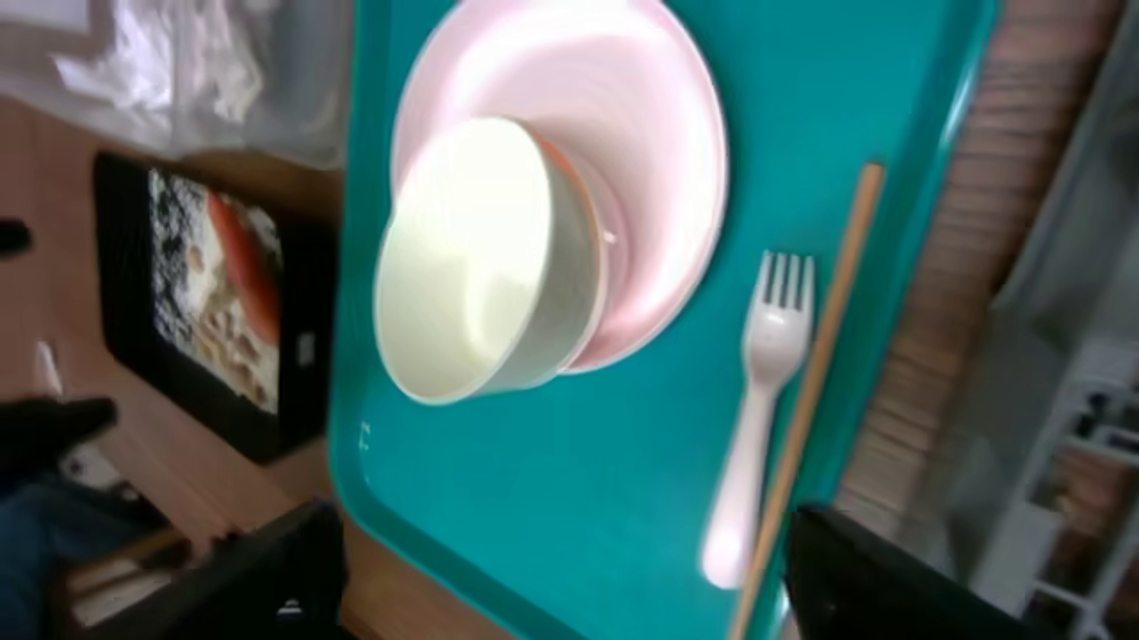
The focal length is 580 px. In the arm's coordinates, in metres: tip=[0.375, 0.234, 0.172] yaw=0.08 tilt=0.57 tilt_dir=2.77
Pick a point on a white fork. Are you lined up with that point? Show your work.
White fork: at (776, 335)
Going straight down, the gripper lands at: (771, 337)
Gap right in the image ≈ 0.001 m
Gap up in the image ≈ 0.001 m
Image right, in the arm's axes = (cos(yaw), sin(yaw)) = (cos(0.08), sin(0.08)) = (0.997, 0.080)
Image up, in the arm's axes = (-sin(yaw), cos(yaw)) = (-0.080, 0.997)
Move = gap right × image right + gap up × image up = 0.001 × (0.997, 0.080) + 0.001 × (-0.080, 0.997) = (0.001, 0.001) m
Target = tip + move = (0.375, 0.234) + (0.001, 0.001) = (0.376, 0.235) m
Distance to move = √(0.001² + 0.001²) = 0.001 m
Lined up (within 0.02 m)? 0.001 < 0.02, so yes
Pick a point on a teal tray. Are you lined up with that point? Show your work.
Teal tray: at (536, 489)
Going straight down, the gripper lands at: (771, 337)
Gap right in the image ≈ -0.123 m
Gap up in the image ≈ -0.106 m
Image right, in the arm's axes = (cos(yaw), sin(yaw)) = (cos(0.08), sin(0.08)) = (0.997, 0.080)
Image up, in the arm's axes = (-sin(yaw), cos(yaw)) = (-0.080, 0.997)
Move = gap right × image right + gap up × image up = -0.123 × (0.997, 0.080) + (-0.106) × (-0.080, 0.997) = (-0.114, -0.116) m
Target = tip + move = (0.375, 0.234) + (-0.114, -0.116) = (0.261, 0.118) m
Distance to move = √((-0.114)² + (-0.116)²) = 0.163 m
Lined up (within 0.02 m)? 0.163 ≥ 0.02, so no
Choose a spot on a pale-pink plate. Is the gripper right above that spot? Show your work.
Pale-pink plate: at (582, 68)
Going straight down, the gripper lands at: (771, 337)
Gap right in the image ≈ -0.094 m
Gap up in the image ≈ 0.115 m
Image right, in the arm's axes = (cos(yaw), sin(yaw)) = (cos(0.08), sin(0.08)) = (0.997, 0.080)
Image up, in the arm's axes = (-sin(yaw), cos(yaw)) = (-0.080, 0.997)
Move = gap right × image right + gap up × image up = -0.094 × (0.997, 0.080) + 0.115 × (-0.080, 0.997) = (-0.103, 0.107) m
Target = tip + move = (0.375, 0.234) + (-0.103, 0.107) = (0.272, 0.341) m
Distance to move = √((-0.103)² + 0.107²) = 0.149 m
Lined up (within 0.02 m)? 0.149 ≥ 0.02, so no
